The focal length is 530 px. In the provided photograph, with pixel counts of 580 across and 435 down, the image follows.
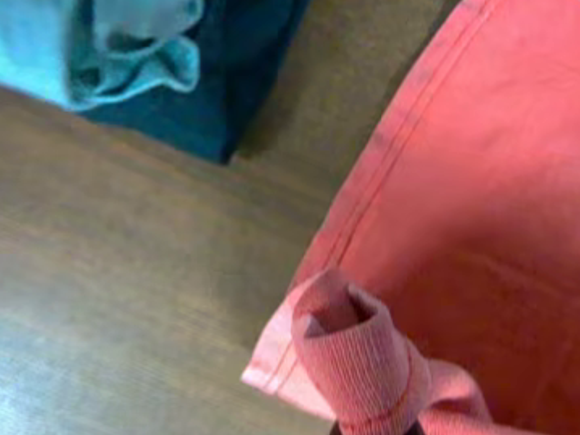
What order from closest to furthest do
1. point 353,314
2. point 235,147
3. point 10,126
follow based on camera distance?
point 353,314, point 235,147, point 10,126

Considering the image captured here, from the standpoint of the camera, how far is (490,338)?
0.274m

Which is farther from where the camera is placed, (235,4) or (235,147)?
(235,147)

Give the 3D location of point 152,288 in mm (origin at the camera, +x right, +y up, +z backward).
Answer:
(-71, -38, -295)

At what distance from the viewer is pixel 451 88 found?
28.8cm

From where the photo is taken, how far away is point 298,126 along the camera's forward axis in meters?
0.294

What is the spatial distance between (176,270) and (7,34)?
0.136m

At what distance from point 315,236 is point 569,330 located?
0.152 meters

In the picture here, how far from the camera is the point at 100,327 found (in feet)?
0.972

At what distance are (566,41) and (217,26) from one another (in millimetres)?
194

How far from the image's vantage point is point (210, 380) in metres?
0.289

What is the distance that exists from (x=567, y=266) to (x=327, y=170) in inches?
5.75

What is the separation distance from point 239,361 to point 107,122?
138 mm

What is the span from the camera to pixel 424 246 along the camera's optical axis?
0.927 feet

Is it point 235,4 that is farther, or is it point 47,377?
point 47,377

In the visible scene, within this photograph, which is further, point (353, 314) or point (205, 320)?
point (205, 320)

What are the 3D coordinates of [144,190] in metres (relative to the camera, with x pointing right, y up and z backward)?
(-0.076, 0.014, -0.299)

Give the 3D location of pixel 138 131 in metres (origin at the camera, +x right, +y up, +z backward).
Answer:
(-0.080, 0.046, -0.302)

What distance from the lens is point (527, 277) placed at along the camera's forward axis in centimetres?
27.5

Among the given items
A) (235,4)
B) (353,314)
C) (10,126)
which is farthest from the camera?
(10,126)

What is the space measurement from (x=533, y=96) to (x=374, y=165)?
101mm

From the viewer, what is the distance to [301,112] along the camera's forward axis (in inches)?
11.60

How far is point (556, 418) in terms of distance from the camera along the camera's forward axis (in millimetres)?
267
